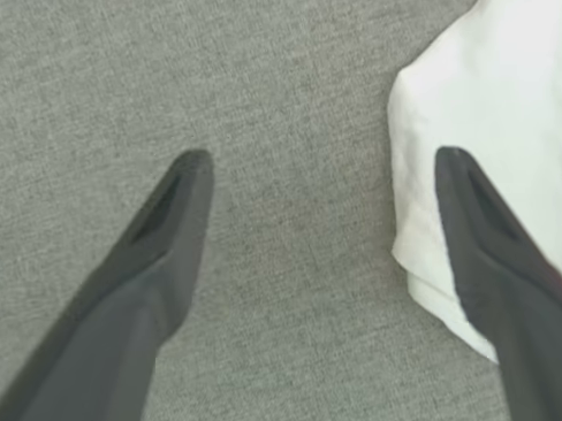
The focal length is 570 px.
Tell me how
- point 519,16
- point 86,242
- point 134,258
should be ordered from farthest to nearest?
point 86,242 > point 519,16 > point 134,258

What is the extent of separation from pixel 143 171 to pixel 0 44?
0.212 ft

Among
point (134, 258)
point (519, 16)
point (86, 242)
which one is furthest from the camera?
point (86, 242)

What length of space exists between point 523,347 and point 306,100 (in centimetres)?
12.1

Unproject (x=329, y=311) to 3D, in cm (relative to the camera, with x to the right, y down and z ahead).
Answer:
(1.6, 3.2, 18.9)

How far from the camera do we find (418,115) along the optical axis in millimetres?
173

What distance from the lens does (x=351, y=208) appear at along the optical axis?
7.21 inches

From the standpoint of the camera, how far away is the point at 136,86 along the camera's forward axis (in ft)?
0.596

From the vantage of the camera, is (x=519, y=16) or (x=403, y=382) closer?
(x=519, y=16)

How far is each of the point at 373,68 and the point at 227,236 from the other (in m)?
0.072

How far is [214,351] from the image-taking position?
193 millimetres

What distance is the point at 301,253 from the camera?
186mm

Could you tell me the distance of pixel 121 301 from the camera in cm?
7.5

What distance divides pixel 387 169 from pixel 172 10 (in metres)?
0.087

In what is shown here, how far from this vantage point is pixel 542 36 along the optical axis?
16.7cm

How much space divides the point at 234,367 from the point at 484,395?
0.083m

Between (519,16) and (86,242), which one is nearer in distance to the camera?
(519,16)

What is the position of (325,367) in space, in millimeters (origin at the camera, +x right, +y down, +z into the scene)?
(15, 51, 193)

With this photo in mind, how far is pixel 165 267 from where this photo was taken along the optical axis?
0.081 m

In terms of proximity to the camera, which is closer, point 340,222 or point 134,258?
point 134,258

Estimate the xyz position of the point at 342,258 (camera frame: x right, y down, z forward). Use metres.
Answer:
(0.020, 0.015, 0.186)

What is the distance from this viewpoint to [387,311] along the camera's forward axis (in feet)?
0.617

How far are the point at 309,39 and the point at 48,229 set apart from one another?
0.106m
